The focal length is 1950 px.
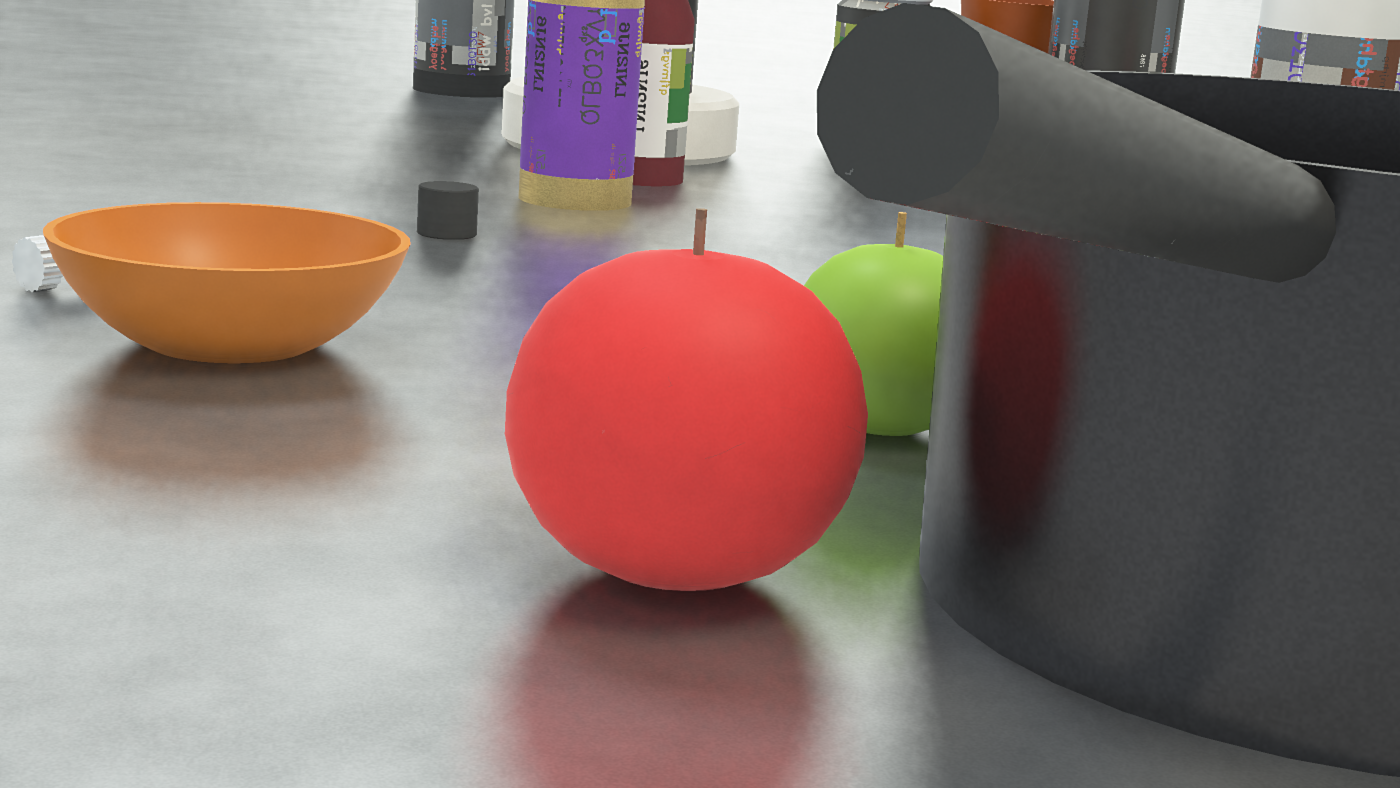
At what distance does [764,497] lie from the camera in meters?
0.41

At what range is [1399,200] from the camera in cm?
34.8

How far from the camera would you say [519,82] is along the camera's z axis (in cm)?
112.4

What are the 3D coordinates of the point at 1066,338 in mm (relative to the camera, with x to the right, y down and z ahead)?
(74, -11, 394)

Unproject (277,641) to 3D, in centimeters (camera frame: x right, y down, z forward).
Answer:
(-8.6, 5.1, 39.9)

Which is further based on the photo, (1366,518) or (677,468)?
(677,468)

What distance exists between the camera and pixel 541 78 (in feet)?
3.01

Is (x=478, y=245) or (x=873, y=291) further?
(x=478, y=245)

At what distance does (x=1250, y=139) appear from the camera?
53.6 cm

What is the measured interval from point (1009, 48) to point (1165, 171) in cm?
5.4

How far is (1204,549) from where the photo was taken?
1.243 ft

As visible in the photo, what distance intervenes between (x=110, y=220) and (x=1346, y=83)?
473 mm

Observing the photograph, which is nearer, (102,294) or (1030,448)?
(1030,448)

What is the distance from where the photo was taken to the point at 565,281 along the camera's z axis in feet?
2.51

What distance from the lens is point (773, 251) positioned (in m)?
0.86

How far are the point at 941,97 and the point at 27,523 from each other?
31.3cm

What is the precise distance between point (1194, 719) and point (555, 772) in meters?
0.13

